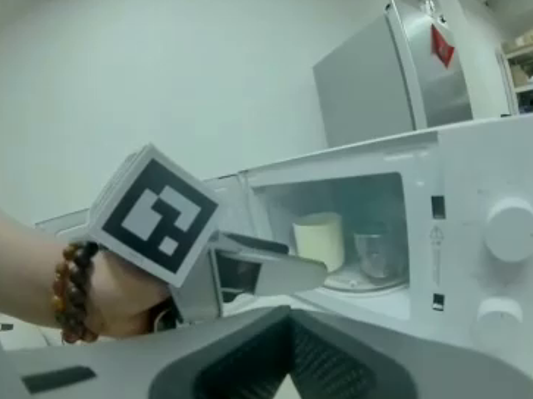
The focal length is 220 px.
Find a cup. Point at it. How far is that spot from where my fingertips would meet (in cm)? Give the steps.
Where the fingertips would meet: pixel (274, 293), depth ~ 10.7 cm
Cup: pixel (320, 241), depth ~ 35.0 cm
Forward = object depth - fingertip depth = 35.0 - 10.7 = 24.3 cm
Right of the fingertips ~ 6.0 cm
Down from the fingertips ~ 3.1 cm
Straight-line distance = sqrt(forward**2 + right**2 + down**2) = sqrt(24.3**2 + 6.0**2 + 3.1**2) = 25.2 cm
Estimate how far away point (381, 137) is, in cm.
80.7
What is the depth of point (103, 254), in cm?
12.0
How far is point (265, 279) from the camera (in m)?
0.166
